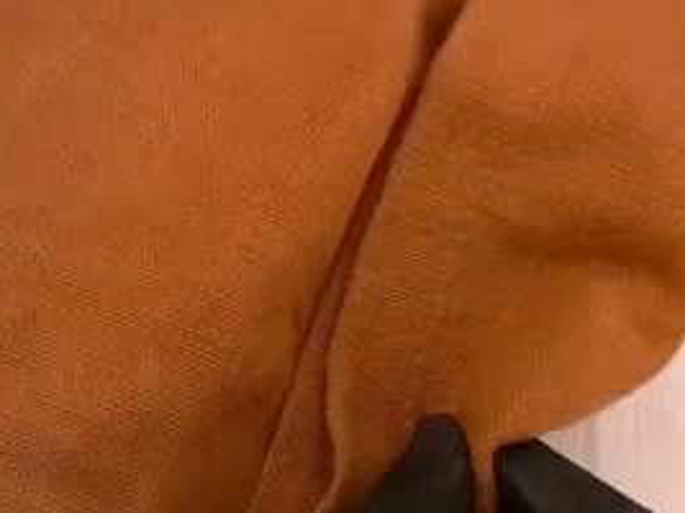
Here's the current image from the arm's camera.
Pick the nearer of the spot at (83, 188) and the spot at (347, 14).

the spot at (83, 188)

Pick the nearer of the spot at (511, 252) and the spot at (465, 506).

the spot at (465, 506)

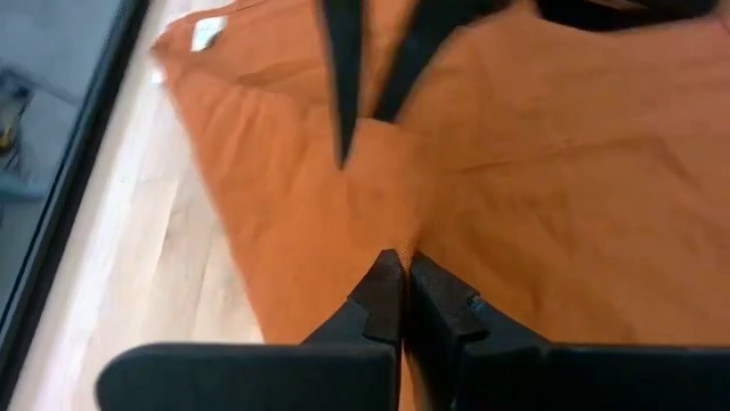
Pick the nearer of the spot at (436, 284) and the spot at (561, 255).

the spot at (436, 284)

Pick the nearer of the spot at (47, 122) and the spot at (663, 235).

the spot at (663, 235)

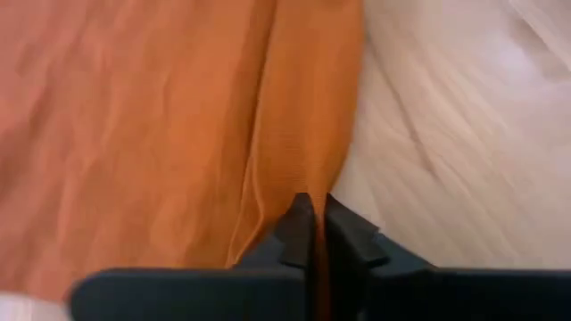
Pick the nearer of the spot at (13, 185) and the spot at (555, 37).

the spot at (555, 37)

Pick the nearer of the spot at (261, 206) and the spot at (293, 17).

the spot at (261, 206)

